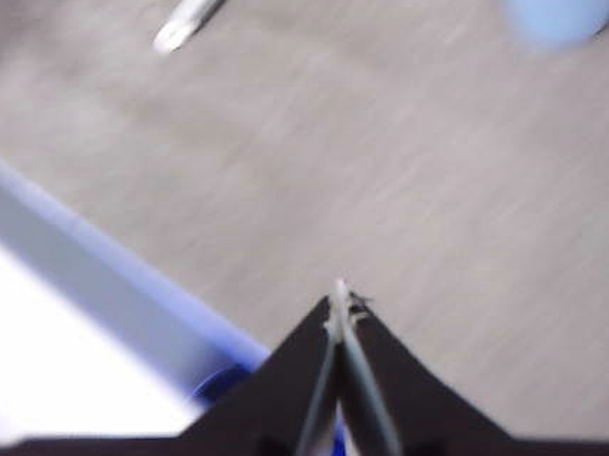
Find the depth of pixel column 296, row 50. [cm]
41.7cm.
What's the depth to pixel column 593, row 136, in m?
0.340m.
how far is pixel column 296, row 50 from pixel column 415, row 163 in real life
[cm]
11.6cm.
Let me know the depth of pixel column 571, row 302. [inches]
12.6in.
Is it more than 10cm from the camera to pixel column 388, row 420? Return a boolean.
False
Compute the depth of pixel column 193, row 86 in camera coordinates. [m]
0.435m.
